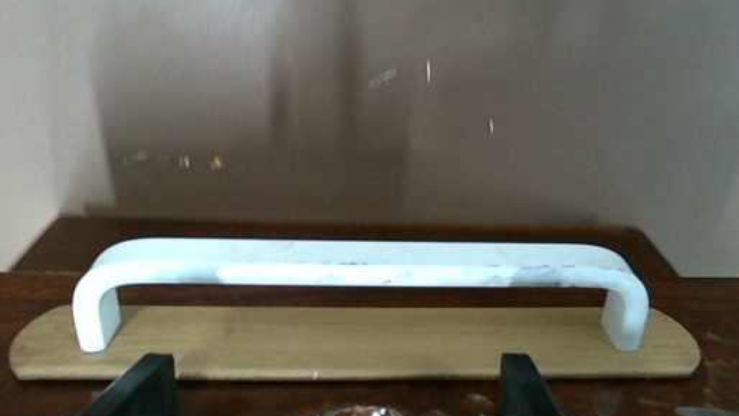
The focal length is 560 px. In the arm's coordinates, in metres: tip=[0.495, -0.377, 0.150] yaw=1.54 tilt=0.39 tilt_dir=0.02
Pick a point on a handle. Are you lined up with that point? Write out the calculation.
Handle: pixel (145, 261)
Going straight down, the gripper lands at: (337, 366)
Offset right in the picture ~ -0.058 m
Offset up in the picture ~ 0.025 m
Picture right, in the arm's axes = (cos(yaw), sin(yaw)) = (cos(1.54), sin(1.54)) = (0.031, 1.000)
Picture up, in the arm's axes = (-sin(yaw), cos(yaw)) = (-1.000, 0.031)
Move = offset right * picture right + offset up * picture up = -0.058 * (0.031, 1.000) + 0.025 * (-1.000, 0.031) = (-0.027, -0.057) m
Target = tip + move = (0.495, -0.377) + (-0.027, -0.057) = (0.468, -0.434) m
Length of the move = sqrt((-0.027)**2 + (-0.057)**2) = 0.063 m
Lined up (within 0.02 m)? 0.063 >= 0.02, so no
